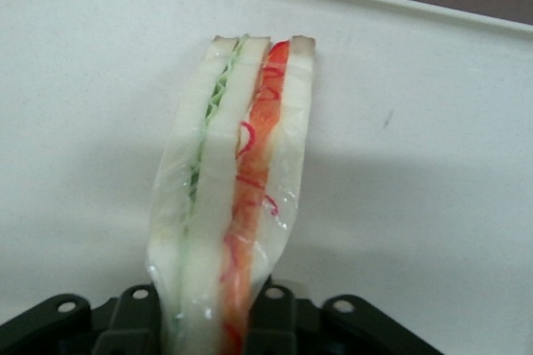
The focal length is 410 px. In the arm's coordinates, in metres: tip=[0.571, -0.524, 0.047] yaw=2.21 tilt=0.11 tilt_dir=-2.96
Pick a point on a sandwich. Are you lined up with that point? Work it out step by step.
Sandwich: pixel (234, 190)
Going straight down, the gripper lands at: (222, 262)
Offset right in the picture ≈ 0.005 m
Offset up in the picture ≈ 0.036 m
Picture right, in the arm's axes = (cos(yaw), sin(yaw)) = (cos(2.21), sin(2.21)) = (-0.597, 0.803)
Picture up, in the arm's axes = (-sin(yaw), cos(yaw)) = (-0.803, -0.597)
Move = offset right × picture right + offset up × picture up = 0.005 × (-0.597, 0.803) + 0.036 × (-0.803, -0.597) = (-0.032, -0.017) m
Goal = tip + move = (0.571, -0.524) + (-0.032, -0.017) = (0.539, -0.541) m
Distance to move = √((-0.032)² + (-0.017)²) = 0.036 m
Lined up (within 0.02 m)? 0.036 ≥ 0.02, so no
